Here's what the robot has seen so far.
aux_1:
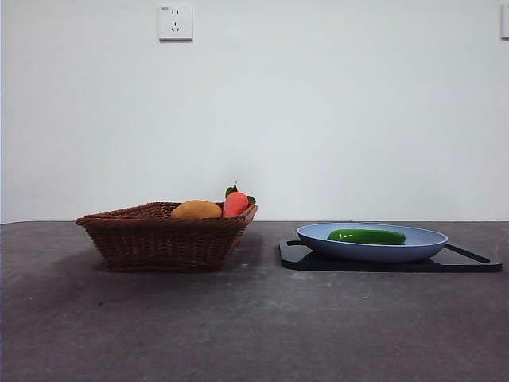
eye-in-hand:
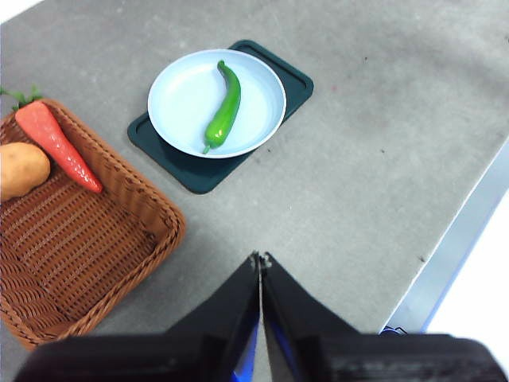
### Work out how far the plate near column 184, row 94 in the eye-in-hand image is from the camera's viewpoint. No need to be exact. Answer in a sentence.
Seen from the camera, the plate near column 184, row 94 in the eye-in-hand image lies at a depth of 0.56 m.

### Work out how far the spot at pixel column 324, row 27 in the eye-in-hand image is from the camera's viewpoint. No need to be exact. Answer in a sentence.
The distance from the camera to the spot at pixel column 324, row 27 in the eye-in-hand image is 0.64 m.

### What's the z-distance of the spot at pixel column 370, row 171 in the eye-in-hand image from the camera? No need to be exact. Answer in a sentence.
The depth of the spot at pixel column 370, row 171 in the eye-in-hand image is 0.51 m.

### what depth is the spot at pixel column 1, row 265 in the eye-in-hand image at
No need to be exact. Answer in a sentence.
The scene depth at the spot at pixel column 1, row 265 in the eye-in-hand image is 0.41 m.

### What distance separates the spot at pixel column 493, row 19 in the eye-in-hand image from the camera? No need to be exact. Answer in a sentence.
Seen from the camera, the spot at pixel column 493, row 19 in the eye-in-hand image lies at a depth of 0.66 m.

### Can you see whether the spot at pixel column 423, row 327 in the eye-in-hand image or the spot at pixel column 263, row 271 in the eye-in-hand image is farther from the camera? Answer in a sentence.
Of the pair the spot at pixel column 423, row 327 in the eye-in-hand image and the spot at pixel column 263, row 271 in the eye-in-hand image, the one farther out is the spot at pixel column 423, row 327 in the eye-in-hand image.

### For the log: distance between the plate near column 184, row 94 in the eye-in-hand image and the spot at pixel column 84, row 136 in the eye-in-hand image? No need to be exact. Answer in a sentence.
The distance from the plate near column 184, row 94 in the eye-in-hand image to the spot at pixel column 84, row 136 in the eye-in-hand image is 0.17 m.

